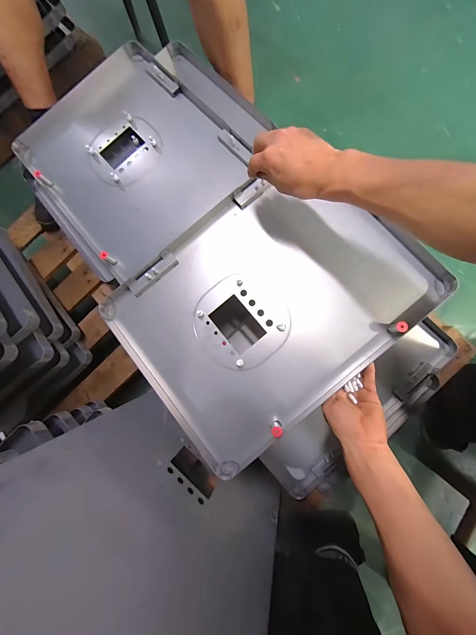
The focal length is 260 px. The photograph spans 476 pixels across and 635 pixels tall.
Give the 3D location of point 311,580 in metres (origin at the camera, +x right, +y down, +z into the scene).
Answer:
(0.110, 0.395, 0.390)

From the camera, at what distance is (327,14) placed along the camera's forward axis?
0.896 metres

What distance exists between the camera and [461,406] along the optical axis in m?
0.583

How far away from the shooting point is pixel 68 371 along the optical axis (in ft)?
2.086

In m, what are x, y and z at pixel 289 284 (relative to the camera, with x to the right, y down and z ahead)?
(0.088, -0.056, 0.442)

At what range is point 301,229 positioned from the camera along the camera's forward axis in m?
0.450

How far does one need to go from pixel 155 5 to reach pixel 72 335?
0.954 metres

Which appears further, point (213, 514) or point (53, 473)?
point (213, 514)

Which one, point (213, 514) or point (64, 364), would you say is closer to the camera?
point (213, 514)

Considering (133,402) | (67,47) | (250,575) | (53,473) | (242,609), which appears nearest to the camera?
(53,473)

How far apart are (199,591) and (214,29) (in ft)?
3.145

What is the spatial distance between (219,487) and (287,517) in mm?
191

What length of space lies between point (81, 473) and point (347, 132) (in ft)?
3.397

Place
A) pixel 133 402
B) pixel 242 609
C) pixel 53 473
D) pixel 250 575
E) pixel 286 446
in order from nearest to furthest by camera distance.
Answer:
pixel 53 473 < pixel 242 609 < pixel 250 575 < pixel 133 402 < pixel 286 446

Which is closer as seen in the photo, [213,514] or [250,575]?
[250,575]

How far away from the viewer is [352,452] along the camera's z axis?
356 millimetres

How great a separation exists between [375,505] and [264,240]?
0.414m

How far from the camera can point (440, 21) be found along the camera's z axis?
2.783ft

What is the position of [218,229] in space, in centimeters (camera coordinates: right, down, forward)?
(-3.5, -15.5, 45.8)

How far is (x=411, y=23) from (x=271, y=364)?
1.265 metres

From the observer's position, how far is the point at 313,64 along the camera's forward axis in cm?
80.8

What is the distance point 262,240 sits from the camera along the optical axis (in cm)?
46.1

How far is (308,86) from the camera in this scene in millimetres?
778
